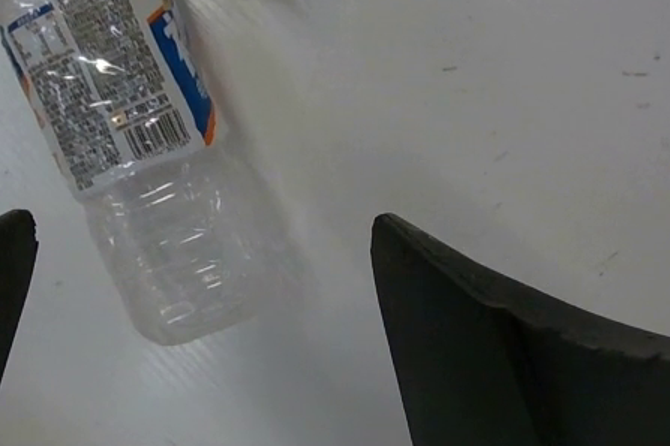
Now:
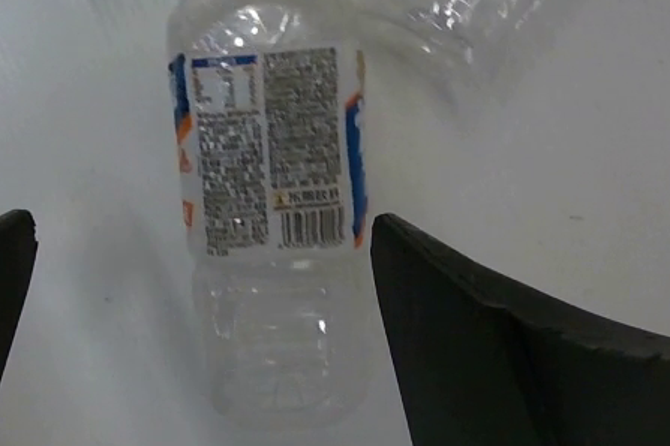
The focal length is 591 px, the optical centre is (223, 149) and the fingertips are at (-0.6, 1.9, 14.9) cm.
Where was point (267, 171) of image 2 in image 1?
[98, 98]
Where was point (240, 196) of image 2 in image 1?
[84, 128]
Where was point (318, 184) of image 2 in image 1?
[146, 95]
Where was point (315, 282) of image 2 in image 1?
[178, 185]
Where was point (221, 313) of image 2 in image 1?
[115, 244]
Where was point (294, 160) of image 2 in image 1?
[117, 81]
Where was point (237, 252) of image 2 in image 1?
[99, 178]
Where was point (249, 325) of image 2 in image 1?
[143, 247]
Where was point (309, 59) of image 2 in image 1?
out of view
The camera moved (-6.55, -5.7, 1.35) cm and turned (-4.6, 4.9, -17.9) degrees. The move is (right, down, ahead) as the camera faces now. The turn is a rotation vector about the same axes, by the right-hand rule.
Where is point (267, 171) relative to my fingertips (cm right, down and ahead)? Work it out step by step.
In image 1: (98, 98)
Lens distortion: small
Corrected for the turn = (98, 98) rotated by (4.6, -4.9, 17.9) degrees = (73, 4)
Shift in x = 73 − 267 = -194 px
Pixels from centre = 73 − 223 = -150 px
Depth = (focal length × move right − pixels from centre × move ahead) ÷ shift = (591 × (-6.55) − (-150) × 1.35) ÷ (-194) = (-3871.05 − (-202.5)) ÷ (-194) = -3668.55 ÷ (-194) = 18.9 cm
Right of the camera = (x − centre x) × depth ÷ focal length = (267 − 223) × 18.9 ÷ 591 = 1.4 cm
Down from the camera = (y − centre y) × depth ÷ focal length = (171 − 149) × 18.9 ÷ 591 = 0.7 cm
Offset = (right, down, depth) − fingertips = (1.4, 0.7, 18.9) − (-0.6, 1.9, 14.9) = (2.0, -1.2, 4.0) cm
Between the fingers? no
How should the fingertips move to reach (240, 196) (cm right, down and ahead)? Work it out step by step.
In image 1: (84, 128)
Lens distortion: small
Corrected for the turn = (84, 128) rotated by (4.6, -4.9, 17.9) degrees = (50, 29)
Shift in x = 50 − 240 = -190 px
Pixels from centre = 50 − 223 = -173 px
Depth = (focal length × move right − pixels from centre × move ahead) ÷ shift = (591 × (-6.55) − (-173) × 1.35) ÷ (-190) = (-3871.05 − (-233.55)) ÷ (-190) = -3637.5 ÷ (-190) = 19.1 cm
Right of the camera = (x − centre x) × depth ÷ focal length = (240 − 223) × 19.1 ÷ 591 = 0.5 cm
Down from the camera = (y − centre y) × depth ÷ focal length = (196 − 149) × 19.1 ÷ 591 = 1.5 cm
Offset = (right, down, depth) − fingertips = (0.5, 1.5, 19.1) − (-0.6, 1.9, 14.9) = (1.1, -0.4, 4.2) cm
Between the fingers? no
